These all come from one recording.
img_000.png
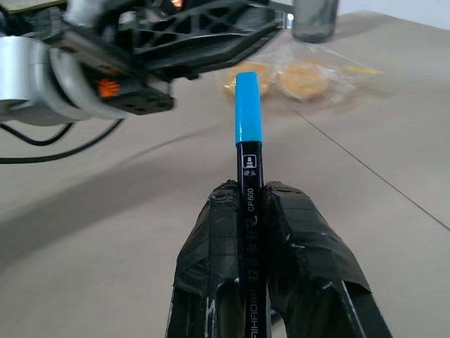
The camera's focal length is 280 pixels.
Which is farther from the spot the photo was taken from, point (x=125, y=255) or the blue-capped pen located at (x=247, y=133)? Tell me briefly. Point (x=125, y=255), I'd say.
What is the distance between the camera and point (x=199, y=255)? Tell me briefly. It's about 61 millimeters away.
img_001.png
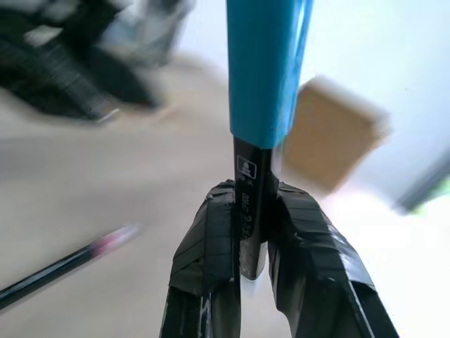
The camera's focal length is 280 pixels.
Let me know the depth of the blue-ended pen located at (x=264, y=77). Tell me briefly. Looks like 55 millimeters.
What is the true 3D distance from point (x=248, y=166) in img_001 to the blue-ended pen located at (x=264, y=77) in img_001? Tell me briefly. roughly 22 millimeters
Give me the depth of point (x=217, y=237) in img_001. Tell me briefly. Depth: 65 millimeters.
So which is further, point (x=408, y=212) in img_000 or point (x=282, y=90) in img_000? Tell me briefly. My answer is point (x=282, y=90) in img_000.
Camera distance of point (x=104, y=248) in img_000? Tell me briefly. Looks like 219 millimeters.
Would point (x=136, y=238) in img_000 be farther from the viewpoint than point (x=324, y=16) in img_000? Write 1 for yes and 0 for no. 0
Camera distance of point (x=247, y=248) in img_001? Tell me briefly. The camera is 87 millimeters from point (x=247, y=248) in img_001.
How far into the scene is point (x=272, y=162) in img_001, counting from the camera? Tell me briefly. It's 66 millimeters away.
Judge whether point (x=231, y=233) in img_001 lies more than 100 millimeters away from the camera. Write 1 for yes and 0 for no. 0
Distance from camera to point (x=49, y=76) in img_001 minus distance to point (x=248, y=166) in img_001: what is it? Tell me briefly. Around 48 millimeters deeper.
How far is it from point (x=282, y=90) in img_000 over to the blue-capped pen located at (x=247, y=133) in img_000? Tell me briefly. I'd say 267 millimeters.
